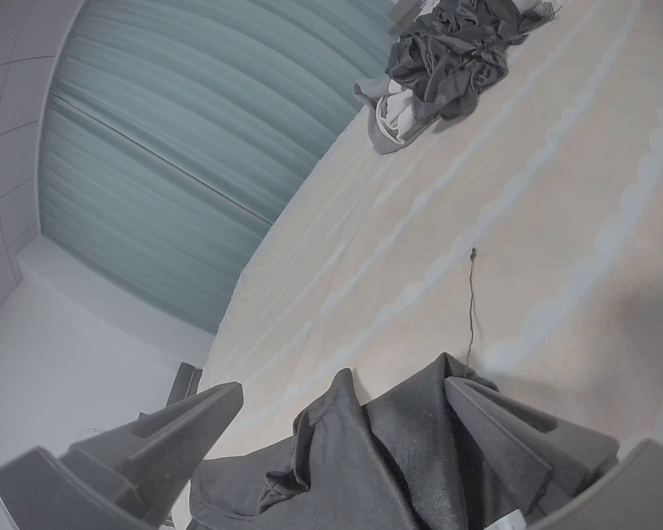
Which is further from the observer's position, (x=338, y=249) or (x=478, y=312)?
(x=338, y=249)

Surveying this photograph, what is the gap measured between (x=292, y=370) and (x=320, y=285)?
11.9 centimetres

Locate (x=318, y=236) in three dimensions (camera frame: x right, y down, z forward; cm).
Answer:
(-2.5, -5.7, 43.1)

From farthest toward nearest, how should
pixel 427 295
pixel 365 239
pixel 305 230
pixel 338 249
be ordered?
pixel 305 230 > pixel 338 249 > pixel 365 239 > pixel 427 295

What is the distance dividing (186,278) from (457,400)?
2329mm

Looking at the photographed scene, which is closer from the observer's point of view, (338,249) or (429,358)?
(429,358)

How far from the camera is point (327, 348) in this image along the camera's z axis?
0.22 m

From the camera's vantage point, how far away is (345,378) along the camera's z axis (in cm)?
15.9

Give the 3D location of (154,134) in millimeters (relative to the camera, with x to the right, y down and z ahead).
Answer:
(-1244, -931, 1160)

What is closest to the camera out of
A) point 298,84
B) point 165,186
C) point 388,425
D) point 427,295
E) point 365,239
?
point 388,425

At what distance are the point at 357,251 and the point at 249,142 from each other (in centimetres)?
145.7

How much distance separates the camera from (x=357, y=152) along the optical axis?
517mm

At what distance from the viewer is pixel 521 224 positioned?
0.362 feet

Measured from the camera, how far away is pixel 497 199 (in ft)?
0.44

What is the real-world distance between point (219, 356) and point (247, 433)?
597mm

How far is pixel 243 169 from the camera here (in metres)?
1.43

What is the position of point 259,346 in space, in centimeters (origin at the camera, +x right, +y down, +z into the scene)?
(-14.2, 15.9, 40.5)

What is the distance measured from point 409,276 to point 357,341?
0.07 m

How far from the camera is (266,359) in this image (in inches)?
13.43

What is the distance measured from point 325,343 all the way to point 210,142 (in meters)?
1.63

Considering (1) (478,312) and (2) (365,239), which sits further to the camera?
(2) (365,239)

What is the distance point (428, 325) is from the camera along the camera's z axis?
13.6 centimetres

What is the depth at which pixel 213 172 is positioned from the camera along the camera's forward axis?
1414mm
